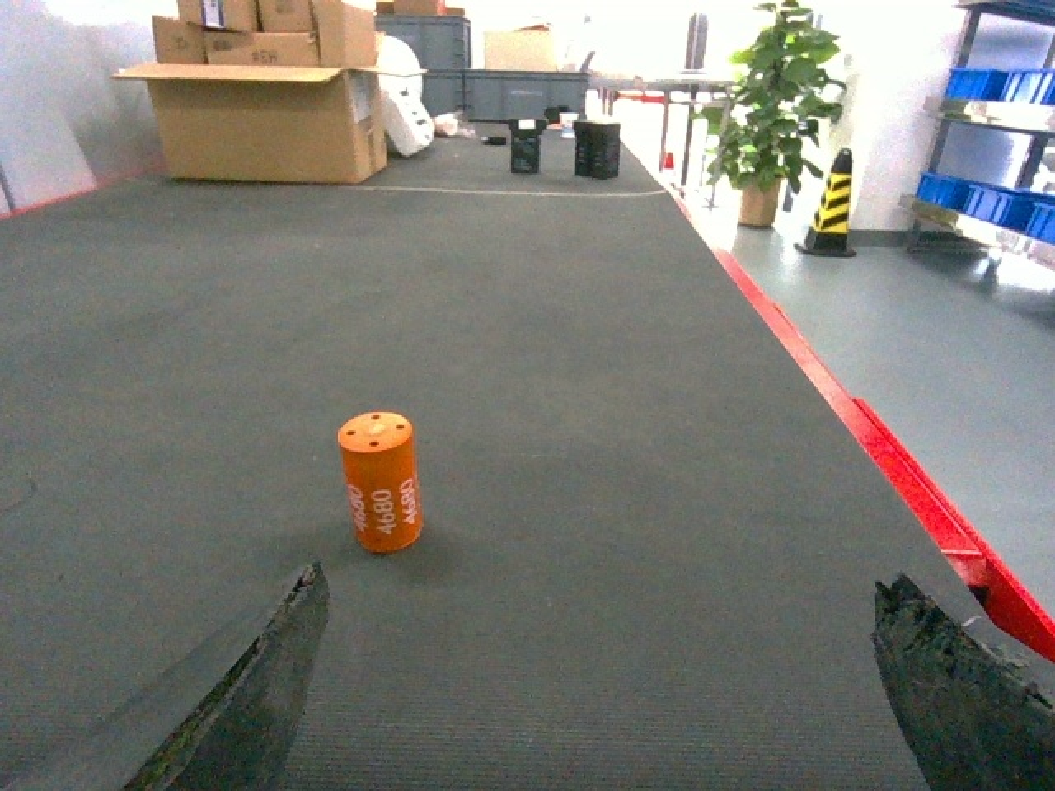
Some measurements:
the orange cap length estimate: 8.9 cm
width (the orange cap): 4.2 cm
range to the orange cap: 39.2 cm
